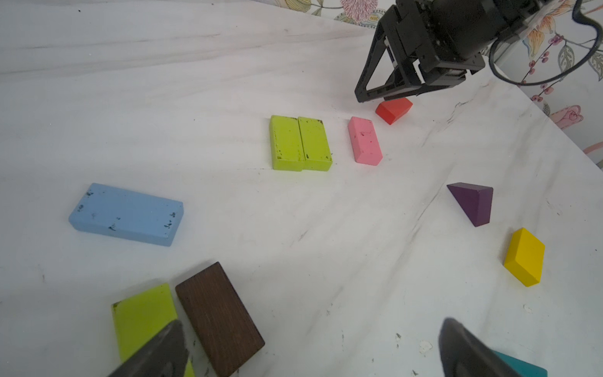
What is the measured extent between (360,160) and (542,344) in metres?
0.240

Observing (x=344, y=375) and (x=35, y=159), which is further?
(x=35, y=159)

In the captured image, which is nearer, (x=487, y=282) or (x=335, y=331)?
(x=335, y=331)

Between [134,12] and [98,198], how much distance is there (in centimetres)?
27.4

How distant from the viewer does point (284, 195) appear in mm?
247

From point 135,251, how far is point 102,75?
0.184 meters

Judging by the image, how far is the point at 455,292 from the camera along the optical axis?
23.8cm

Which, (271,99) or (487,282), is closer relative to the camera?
(487,282)

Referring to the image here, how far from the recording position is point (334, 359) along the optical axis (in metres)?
0.181

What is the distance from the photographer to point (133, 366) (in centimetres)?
7.4

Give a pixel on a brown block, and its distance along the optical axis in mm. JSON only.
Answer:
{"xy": [220, 319], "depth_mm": 163}

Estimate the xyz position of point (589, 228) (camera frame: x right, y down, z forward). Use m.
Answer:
(0.430, 0.055, 0.363)

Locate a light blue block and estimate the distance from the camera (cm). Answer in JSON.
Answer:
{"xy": [126, 215], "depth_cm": 18.3}

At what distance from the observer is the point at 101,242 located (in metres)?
0.183

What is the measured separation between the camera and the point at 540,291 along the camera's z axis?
0.880ft

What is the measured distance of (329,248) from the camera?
228 mm

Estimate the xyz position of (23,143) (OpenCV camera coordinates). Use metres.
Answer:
(-0.210, -0.032, 0.207)

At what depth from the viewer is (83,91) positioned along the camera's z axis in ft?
0.815

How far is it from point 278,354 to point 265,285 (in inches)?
1.71
